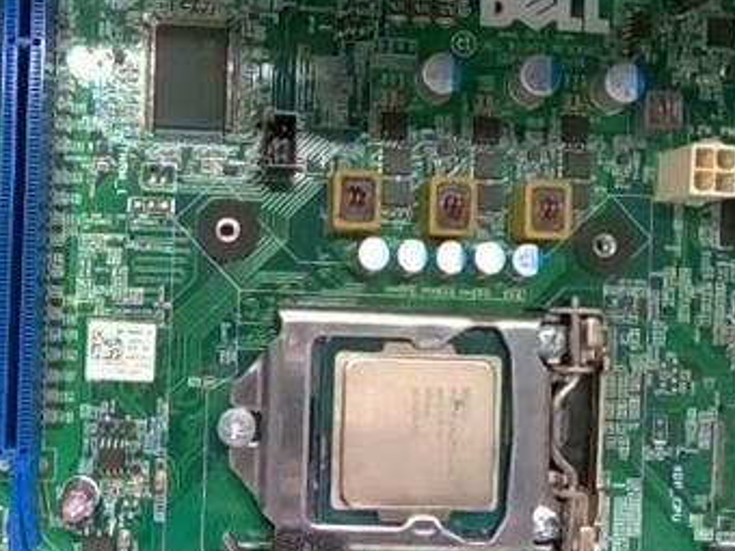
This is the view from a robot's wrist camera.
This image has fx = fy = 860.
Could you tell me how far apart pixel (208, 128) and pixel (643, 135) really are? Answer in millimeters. I'd say 87 mm.
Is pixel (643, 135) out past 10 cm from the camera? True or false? true
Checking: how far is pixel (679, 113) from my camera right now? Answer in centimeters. Pixel (679, 113) sits about 17.7 cm away.
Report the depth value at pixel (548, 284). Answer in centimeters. Pixel (548, 284) sits about 17.6 cm away.
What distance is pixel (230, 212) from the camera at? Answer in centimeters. I'd say 16.6 cm.
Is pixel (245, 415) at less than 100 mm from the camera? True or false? false
